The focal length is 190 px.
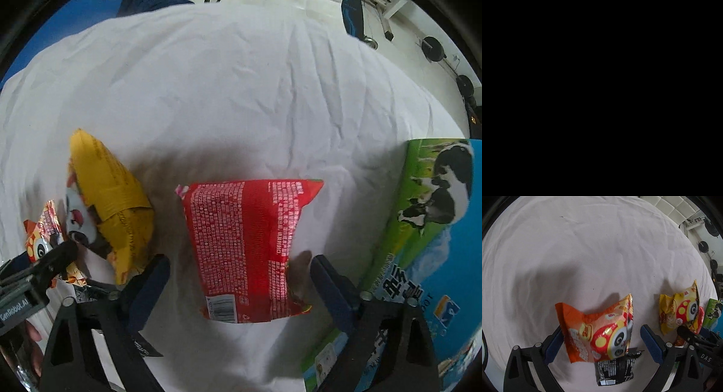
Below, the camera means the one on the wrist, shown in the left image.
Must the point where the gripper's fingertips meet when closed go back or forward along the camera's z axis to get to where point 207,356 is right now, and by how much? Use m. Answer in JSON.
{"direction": "forward", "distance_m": 0.022}

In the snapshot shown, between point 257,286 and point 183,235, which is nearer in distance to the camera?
point 257,286

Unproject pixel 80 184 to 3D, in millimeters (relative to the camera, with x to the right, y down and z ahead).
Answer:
(-78, -10, 66)

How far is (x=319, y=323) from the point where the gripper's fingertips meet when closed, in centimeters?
10.4

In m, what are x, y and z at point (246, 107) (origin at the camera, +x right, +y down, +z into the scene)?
(0.004, -0.062, 0.105)

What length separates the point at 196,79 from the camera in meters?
0.101

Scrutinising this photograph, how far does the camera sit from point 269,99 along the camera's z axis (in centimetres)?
10.3

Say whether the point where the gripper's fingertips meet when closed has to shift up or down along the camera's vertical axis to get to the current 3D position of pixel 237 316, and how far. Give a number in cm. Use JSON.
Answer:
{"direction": "down", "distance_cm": 3.7}

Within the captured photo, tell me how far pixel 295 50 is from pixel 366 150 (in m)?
0.088

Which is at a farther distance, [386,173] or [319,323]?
[319,323]

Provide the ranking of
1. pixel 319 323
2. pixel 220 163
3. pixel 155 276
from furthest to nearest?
pixel 319 323
pixel 220 163
pixel 155 276

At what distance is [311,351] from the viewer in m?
0.145

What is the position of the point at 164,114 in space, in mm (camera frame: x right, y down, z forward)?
(-51, -61, 107)

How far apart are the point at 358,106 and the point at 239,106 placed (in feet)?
0.282

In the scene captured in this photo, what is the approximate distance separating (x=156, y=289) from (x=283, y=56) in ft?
0.557

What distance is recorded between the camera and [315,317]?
0.134 metres

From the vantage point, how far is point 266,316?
0.351ft

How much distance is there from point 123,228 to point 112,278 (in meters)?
0.099

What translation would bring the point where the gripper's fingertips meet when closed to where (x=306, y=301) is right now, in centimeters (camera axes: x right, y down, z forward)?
(5.3, 4.1, 0.1)

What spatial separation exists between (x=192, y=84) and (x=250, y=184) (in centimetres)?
8.0

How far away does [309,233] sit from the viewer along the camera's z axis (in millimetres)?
119

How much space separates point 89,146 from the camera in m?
0.071

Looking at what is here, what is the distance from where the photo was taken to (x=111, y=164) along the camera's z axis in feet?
0.271

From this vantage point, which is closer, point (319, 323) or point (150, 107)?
point (150, 107)

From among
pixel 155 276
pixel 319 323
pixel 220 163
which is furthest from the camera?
pixel 319 323

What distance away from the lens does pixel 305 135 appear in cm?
10.7

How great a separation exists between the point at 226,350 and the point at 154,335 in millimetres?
78
